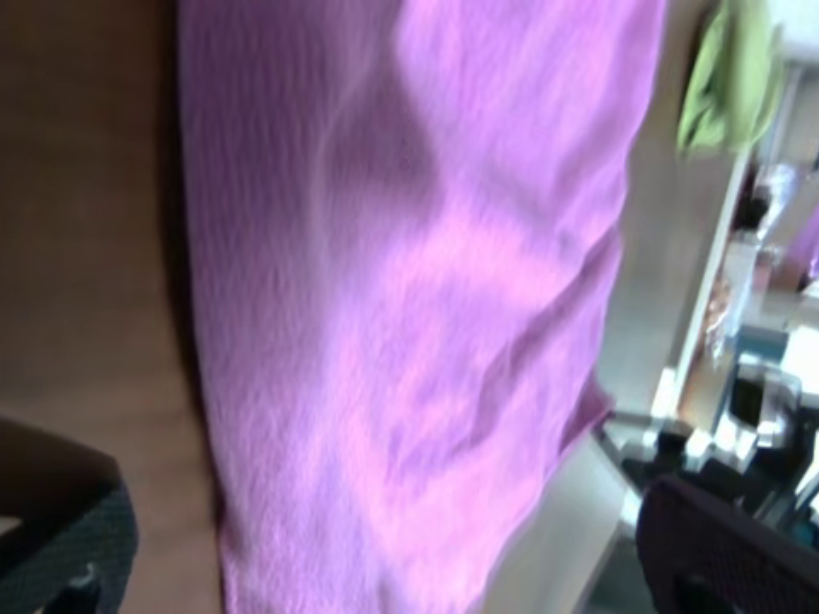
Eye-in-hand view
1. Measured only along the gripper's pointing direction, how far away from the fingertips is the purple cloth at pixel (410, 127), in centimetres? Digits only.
5.2
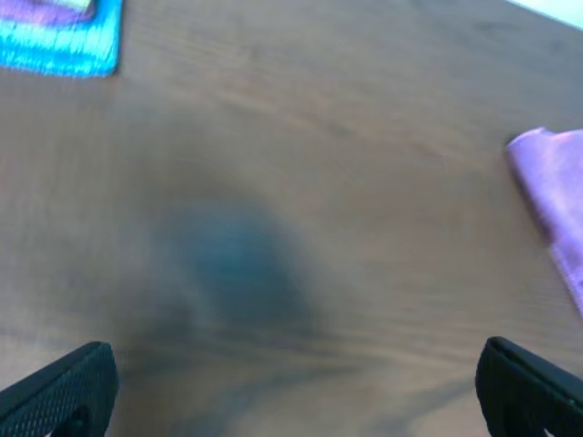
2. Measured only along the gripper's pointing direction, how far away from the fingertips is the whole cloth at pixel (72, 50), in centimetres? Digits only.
20.2
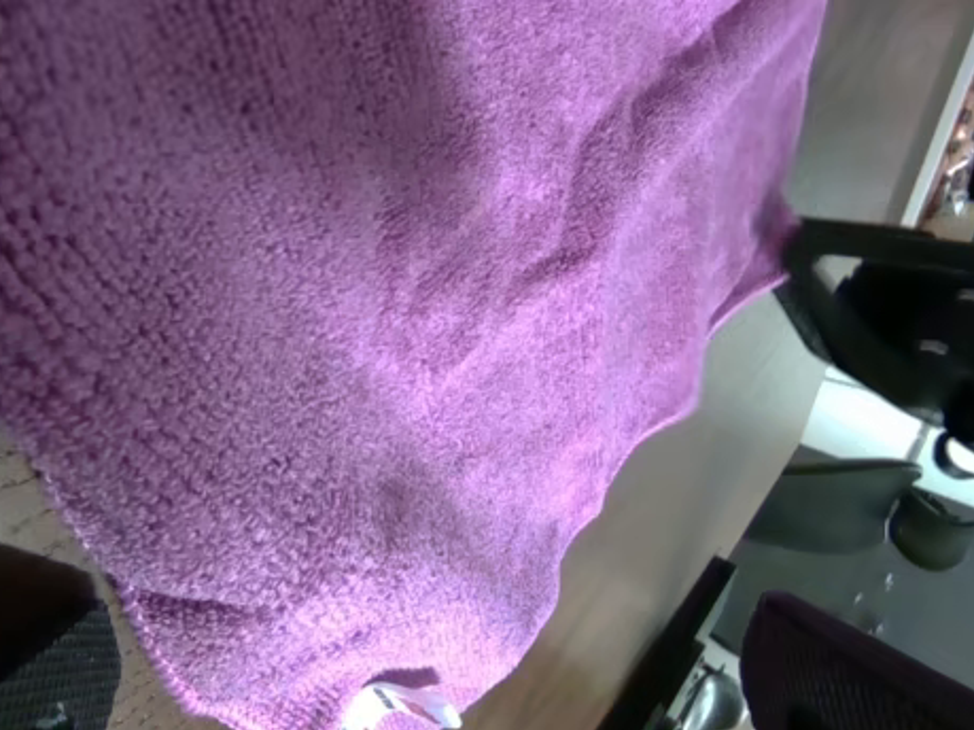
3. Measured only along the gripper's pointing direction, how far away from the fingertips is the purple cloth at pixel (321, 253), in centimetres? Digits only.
2.2
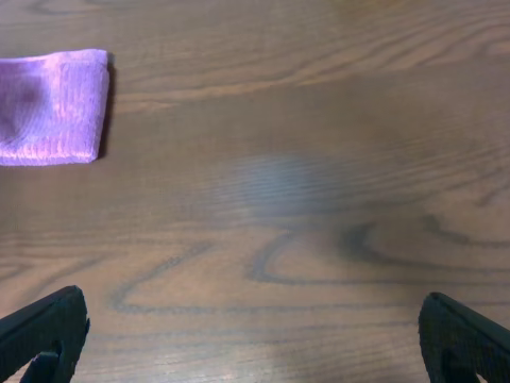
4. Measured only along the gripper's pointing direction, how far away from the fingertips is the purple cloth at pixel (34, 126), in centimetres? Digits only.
33.1
